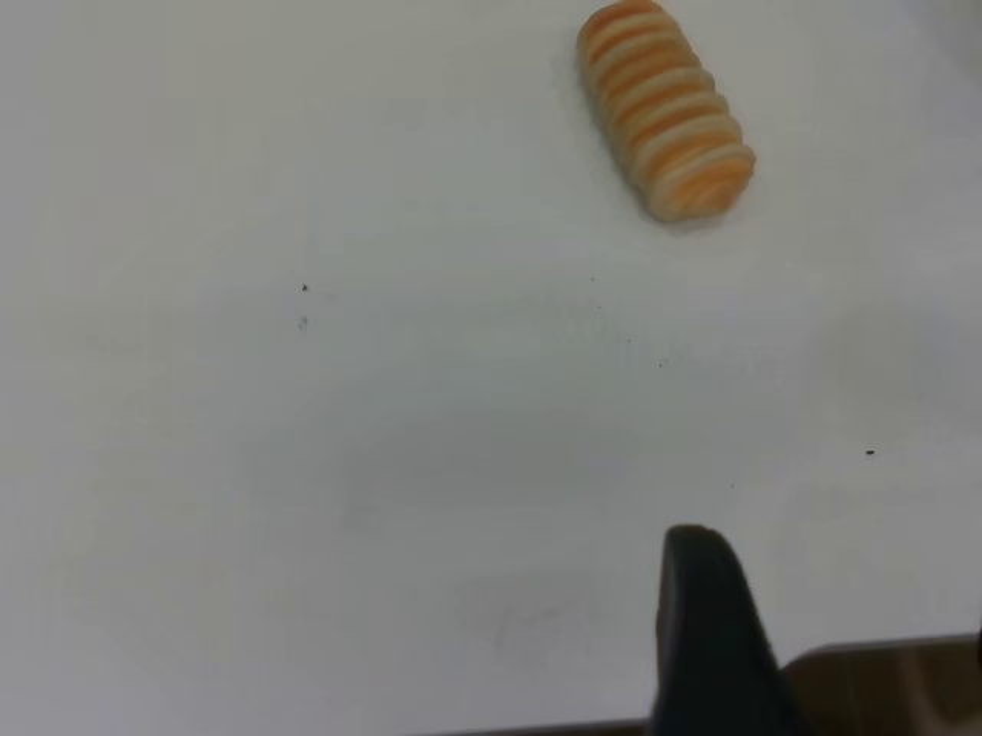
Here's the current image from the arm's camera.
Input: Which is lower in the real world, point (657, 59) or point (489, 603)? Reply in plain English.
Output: It's point (489, 603).
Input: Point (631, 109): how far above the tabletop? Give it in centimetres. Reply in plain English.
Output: Its height is 3.3cm.
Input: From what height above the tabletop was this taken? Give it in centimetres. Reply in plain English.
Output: The camera is at 43.0cm.
